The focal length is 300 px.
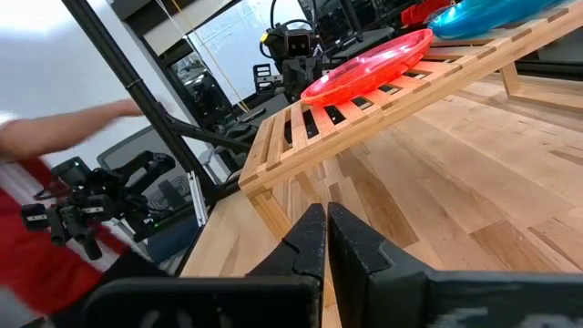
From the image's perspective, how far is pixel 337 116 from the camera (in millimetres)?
301

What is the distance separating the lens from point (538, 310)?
35 mm

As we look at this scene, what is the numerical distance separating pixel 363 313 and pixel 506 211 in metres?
0.31

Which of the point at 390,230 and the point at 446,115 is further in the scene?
the point at 446,115

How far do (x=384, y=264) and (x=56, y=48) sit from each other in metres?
3.01

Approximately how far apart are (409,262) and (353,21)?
5.144 feet

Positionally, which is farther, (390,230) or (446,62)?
(390,230)

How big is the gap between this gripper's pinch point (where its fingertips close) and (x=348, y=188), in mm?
402

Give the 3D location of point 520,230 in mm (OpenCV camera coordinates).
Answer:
(210, 61, 275)

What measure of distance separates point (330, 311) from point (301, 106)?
27.5 centimetres

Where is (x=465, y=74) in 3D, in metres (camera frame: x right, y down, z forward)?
(0.131, -0.071, 0.228)

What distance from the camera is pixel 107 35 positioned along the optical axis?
674 mm

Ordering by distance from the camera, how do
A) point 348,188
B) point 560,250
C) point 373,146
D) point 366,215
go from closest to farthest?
point 560,250 → point 366,215 → point 348,188 → point 373,146

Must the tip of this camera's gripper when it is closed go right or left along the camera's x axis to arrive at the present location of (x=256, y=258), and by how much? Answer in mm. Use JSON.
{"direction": "left", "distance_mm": 75}

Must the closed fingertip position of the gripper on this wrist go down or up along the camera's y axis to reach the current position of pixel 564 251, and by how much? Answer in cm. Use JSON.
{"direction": "down", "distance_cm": 5.2}

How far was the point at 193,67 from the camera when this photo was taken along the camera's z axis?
342.2 centimetres

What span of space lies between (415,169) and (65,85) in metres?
2.74

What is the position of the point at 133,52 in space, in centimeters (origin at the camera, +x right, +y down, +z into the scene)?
(-179.9, -123.7, 322.2)

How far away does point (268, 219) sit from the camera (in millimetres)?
271

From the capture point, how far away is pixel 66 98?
224.0 cm

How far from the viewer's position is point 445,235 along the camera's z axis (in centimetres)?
31.3

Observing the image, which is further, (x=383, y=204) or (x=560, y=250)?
(x=383, y=204)

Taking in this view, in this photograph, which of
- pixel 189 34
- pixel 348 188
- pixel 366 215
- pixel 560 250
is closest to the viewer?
pixel 560 250

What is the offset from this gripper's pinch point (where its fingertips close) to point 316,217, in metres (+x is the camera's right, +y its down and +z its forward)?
(-0.005, -0.003, -0.019)

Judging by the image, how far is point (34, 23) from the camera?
85.04 inches

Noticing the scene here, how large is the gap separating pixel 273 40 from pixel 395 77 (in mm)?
395

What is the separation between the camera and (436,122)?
21.42 inches
